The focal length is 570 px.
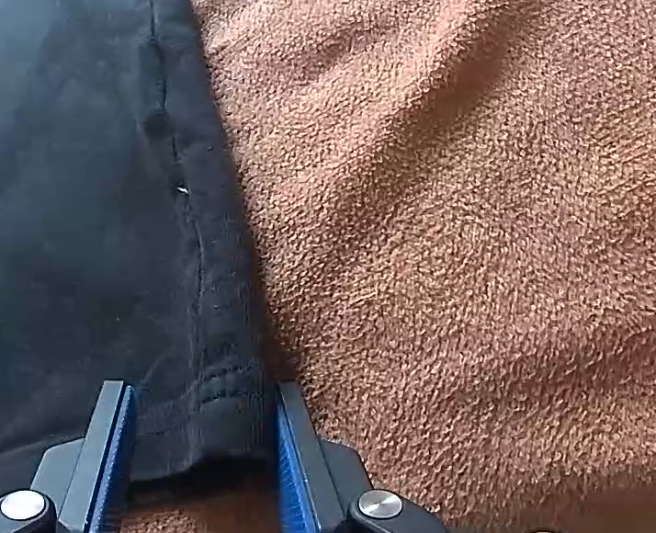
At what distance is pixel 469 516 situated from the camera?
0.11m

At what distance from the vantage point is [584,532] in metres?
0.10

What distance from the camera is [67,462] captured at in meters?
0.09

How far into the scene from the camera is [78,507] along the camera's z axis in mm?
79

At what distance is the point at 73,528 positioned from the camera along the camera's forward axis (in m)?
0.07
